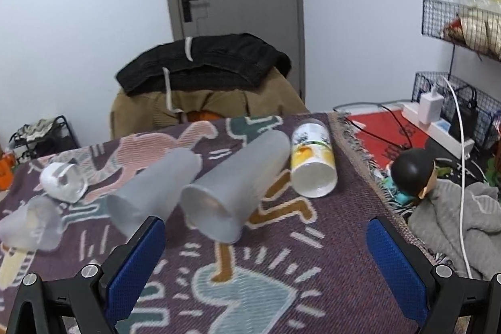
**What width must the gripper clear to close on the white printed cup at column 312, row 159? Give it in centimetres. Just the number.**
6.0

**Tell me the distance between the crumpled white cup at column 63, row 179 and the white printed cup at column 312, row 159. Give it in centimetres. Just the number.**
41.1

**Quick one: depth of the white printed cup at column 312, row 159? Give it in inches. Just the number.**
12.3

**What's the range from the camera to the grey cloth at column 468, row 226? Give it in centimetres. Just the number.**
20.9

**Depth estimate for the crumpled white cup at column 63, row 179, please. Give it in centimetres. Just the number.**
32.1

